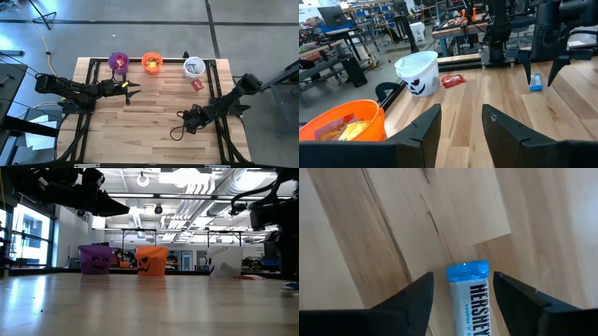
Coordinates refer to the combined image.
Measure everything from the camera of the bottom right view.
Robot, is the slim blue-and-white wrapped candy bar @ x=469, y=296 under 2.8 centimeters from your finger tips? Yes.
